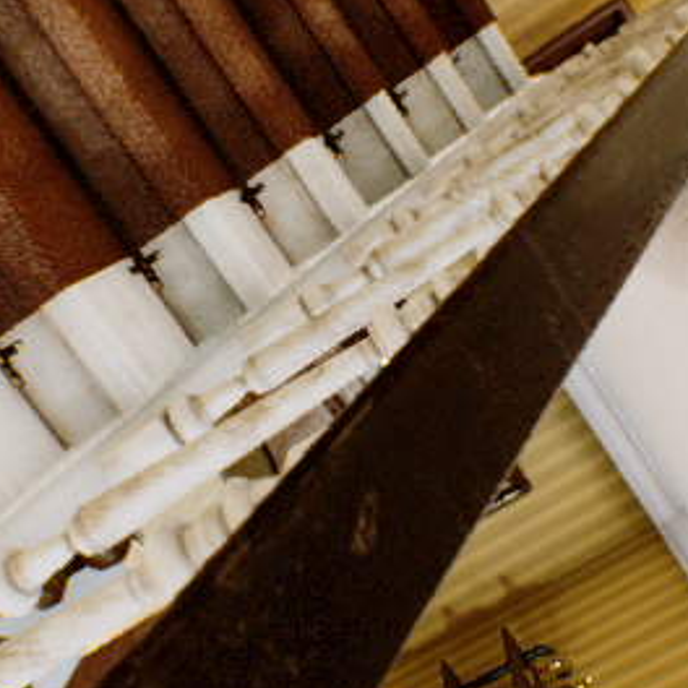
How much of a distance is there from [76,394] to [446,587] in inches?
190

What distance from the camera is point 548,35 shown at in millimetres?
5024

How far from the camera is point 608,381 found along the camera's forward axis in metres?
4.48

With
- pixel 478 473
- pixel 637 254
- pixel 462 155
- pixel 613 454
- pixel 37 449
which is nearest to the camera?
pixel 478 473

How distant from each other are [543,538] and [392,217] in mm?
4390

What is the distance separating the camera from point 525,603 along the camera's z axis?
5.93m

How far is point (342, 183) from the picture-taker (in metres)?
2.28

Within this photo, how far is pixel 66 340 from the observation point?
1642mm

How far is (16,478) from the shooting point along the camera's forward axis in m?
1.51

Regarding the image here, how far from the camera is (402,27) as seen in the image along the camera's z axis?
267cm

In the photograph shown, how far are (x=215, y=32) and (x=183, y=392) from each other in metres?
1.05

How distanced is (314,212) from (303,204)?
0.11 feet

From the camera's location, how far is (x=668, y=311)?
4.30 feet

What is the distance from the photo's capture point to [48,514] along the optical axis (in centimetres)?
140

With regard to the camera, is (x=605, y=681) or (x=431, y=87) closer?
(x=431, y=87)

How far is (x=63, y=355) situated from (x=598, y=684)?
4214mm

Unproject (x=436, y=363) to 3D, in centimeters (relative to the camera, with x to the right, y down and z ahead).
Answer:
(7, 1, 67)

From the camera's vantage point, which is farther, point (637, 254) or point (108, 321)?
point (108, 321)

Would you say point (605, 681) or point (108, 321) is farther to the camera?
point (605, 681)

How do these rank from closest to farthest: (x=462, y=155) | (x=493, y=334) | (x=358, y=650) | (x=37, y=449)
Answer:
(x=358, y=650), (x=493, y=334), (x=37, y=449), (x=462, y=155)

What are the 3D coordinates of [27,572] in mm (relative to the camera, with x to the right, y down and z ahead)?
(-440, 314, 1167)

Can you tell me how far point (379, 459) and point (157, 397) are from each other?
1.07 metres

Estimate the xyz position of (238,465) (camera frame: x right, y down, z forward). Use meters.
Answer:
(-0.33, 0.37, 2.61)
